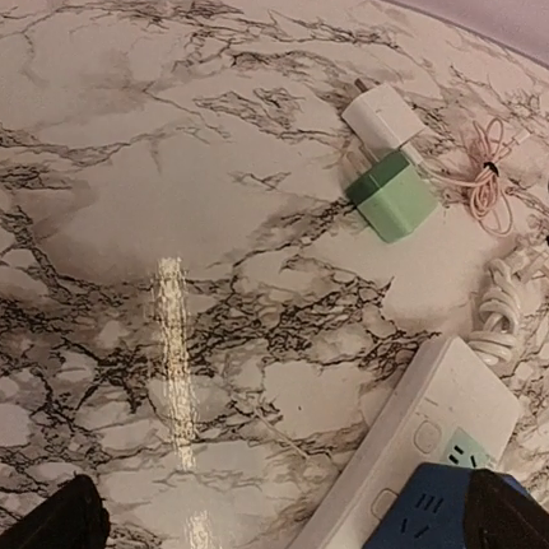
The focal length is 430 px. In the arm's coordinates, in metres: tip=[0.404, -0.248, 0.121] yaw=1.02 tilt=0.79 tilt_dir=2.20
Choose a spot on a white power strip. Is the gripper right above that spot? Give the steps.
White power strip: pixel (451, 412)
Going straight down, the gripper lands at: (200, 452)
Error right in the image ≈ 0.129 m
Error up in the image ≈ 0.015 m
Image right, in the arm's axes = (cos(yaw), sin(yaw)) = (cos(1.02), sin(1.02)) = (0.523, 0.852)
Image up, in the arm's axes = (-sin(yaw), cos(yaw)) = (-0.852, 0.523)
Move = error right × image right + error up × image up = 0.129 × (0.523, 0.852) + 0.015 × (-0.852, 0.523) = (0.055, 0.118) m
Goal = tip + move = (0.404, -0.248) + (0.055, 0.118) = (0.459, -0.130) m
Length of the move = √(0.055² + 0.118²) = 0.130 m
Lined up (within 0.02 m)? 0.130 ≥ 0.02, so no
